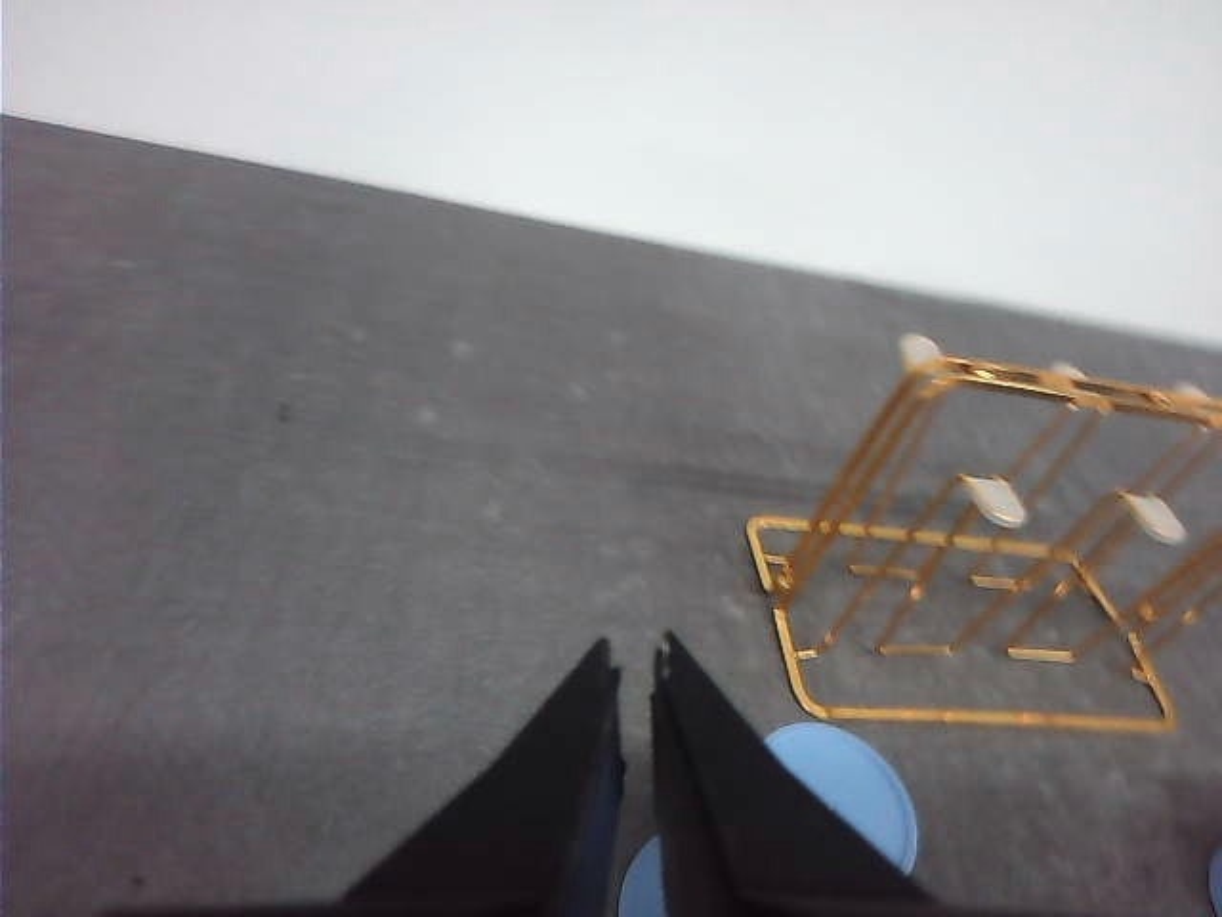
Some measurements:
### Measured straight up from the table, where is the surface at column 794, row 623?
approx. 0.0 centimetres

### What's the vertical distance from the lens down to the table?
approx. 34.8 centimetres

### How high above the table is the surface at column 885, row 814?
approx. 10.8 centimetres

